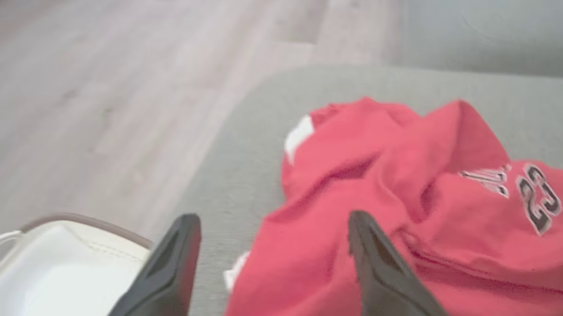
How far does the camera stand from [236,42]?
128.5cm

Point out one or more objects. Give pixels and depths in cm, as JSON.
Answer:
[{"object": "garment", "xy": [433, 243], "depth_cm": 17.7}, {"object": "wooden floor", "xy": [49, 52], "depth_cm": 129.5}]

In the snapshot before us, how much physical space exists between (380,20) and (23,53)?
1.25 metres

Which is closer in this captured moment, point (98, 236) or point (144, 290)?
point (144, 290)

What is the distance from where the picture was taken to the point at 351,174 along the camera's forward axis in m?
0.22

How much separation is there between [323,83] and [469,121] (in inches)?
7.64

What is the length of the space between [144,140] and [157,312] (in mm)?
912

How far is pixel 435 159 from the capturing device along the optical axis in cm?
20.7

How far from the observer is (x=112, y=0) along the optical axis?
5.314 feet

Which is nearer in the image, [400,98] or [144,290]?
[144,290]

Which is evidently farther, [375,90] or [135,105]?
[135,105]

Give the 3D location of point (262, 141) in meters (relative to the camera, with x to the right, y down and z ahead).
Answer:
(-0.017, -0.015, 0.348)

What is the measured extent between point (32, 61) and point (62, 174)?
63.2cm

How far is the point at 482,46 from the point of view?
54.5cm

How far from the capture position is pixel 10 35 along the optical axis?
1.41 m

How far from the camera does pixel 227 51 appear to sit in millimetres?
1239

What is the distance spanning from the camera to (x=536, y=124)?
1.059ft

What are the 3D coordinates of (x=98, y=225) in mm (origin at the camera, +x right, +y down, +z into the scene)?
(-266, 98, 534)
